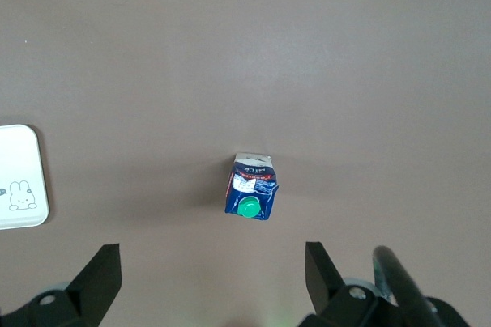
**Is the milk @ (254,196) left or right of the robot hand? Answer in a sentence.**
Relative to the end effector, the milk @ (254,196) falls on the right.

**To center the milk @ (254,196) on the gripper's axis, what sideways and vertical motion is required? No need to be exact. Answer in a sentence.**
It's 4 centimetres to the right and 7 centimetres down in the gripper's frame.

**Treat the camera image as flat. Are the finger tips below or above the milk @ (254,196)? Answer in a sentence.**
In the camera image, the finger tips are below the milk @ (254,196).

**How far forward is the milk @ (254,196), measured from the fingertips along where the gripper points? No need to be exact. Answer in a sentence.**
The gripper's remaining advance to be level with the milk @ (254,196) is 29 centimetres.

